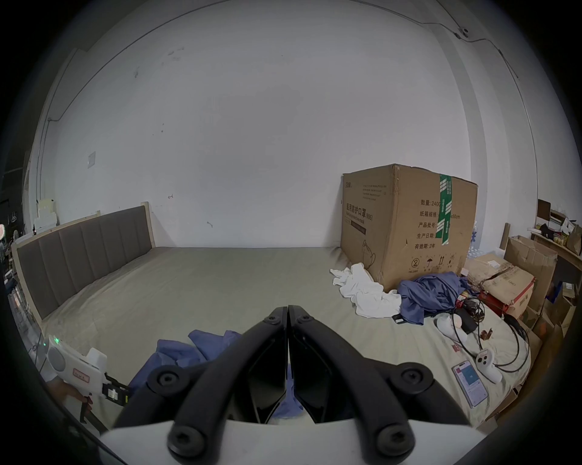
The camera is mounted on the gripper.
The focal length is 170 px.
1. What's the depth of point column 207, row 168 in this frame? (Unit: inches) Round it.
~42 inches
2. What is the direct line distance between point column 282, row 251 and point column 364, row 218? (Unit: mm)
~554 millimetres
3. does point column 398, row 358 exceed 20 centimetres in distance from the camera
Yes
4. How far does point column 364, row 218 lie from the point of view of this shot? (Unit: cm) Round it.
~76 centimetres
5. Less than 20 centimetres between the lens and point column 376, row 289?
No
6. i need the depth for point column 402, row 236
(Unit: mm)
~530 millimetres
